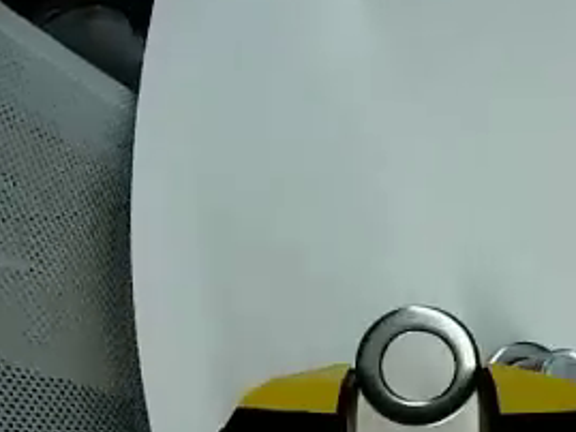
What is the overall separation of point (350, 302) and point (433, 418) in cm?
9.0

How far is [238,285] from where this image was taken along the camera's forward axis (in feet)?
0.72

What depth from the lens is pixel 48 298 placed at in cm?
21.5

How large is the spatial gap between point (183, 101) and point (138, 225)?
3.27 inches

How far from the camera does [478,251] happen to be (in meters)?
0.20

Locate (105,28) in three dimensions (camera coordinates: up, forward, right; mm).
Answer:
(286, 650, -310)

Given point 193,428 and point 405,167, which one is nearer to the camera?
point 193,428

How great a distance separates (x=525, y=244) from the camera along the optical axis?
0.19 meters

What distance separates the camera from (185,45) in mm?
296

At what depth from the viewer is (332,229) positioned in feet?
0.72

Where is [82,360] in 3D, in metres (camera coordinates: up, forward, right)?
(-0.078, 0.220, -0.115)

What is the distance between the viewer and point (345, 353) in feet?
0.64

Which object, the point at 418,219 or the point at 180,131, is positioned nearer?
the point at 418,219

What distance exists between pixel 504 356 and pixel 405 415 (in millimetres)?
78

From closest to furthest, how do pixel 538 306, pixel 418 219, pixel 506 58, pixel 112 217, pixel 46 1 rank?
pixel 538 306
pixel 418 219
pixel 506 58
pixel 112 217
pixel 46 1

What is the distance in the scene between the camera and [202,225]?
23.7 centimetres

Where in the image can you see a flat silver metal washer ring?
(418, 366)

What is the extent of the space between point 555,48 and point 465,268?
0.520 feet
